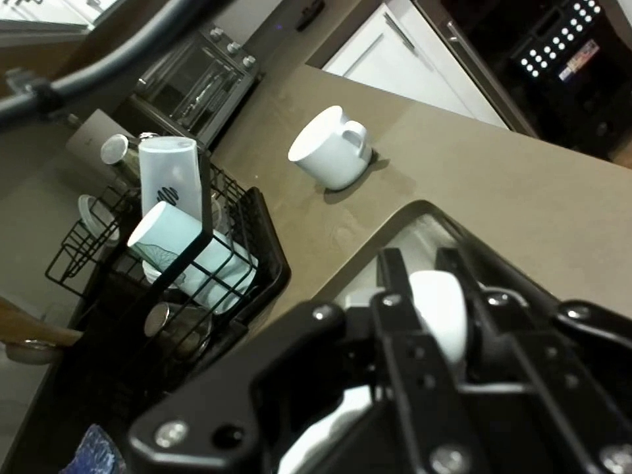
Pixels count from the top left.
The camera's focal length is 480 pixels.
[request] Can you measure pixel column 438, row 151 to pixel column 469, row 424 in centimeters? Digits only.
[reply] 45.1
[request] depth from camera for pixel column 342, row 49
Use centimeters. Digits only.
[reply] 132.3
[request] What's the straight distance from pixel column 631, row 96 over to pixel column 342, row 49 in centimeters? Digits only.
[reply] 97.4
[request] which of pixel column 438, row 151 and pixel column 469, row 424 does the camera see from farther away
[reply] pixel column 438, row 151
